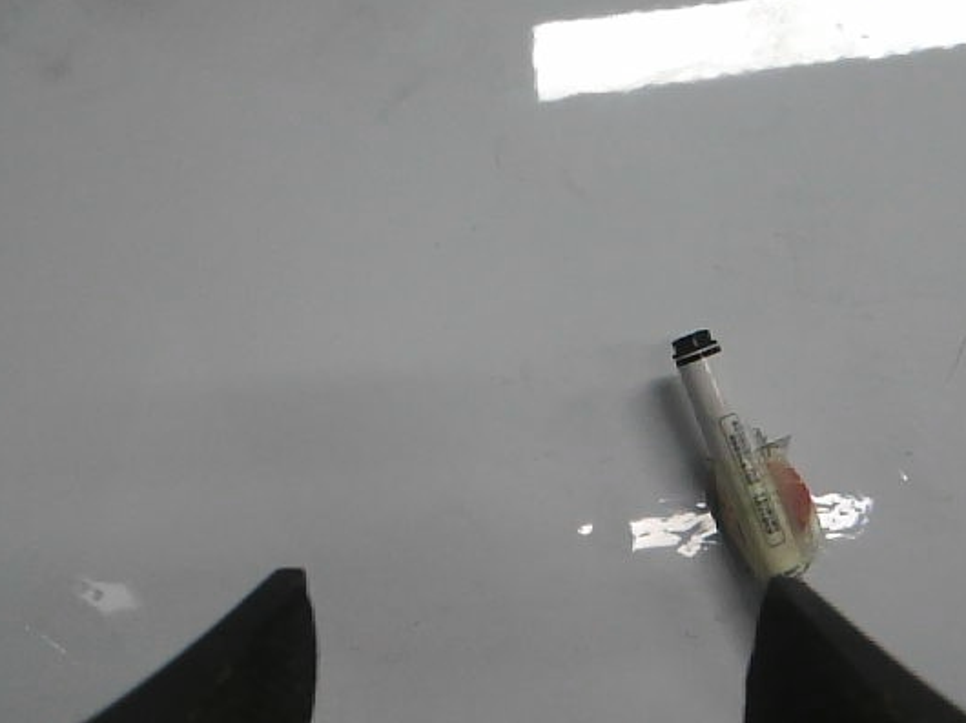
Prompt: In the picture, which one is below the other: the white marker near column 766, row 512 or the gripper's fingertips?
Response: The gripper's fingertips.

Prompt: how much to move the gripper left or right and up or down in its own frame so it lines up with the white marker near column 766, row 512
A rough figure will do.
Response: Right 0.08 m / down 0.07 m.

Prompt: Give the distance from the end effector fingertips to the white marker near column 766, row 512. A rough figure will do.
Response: 0.19 m.

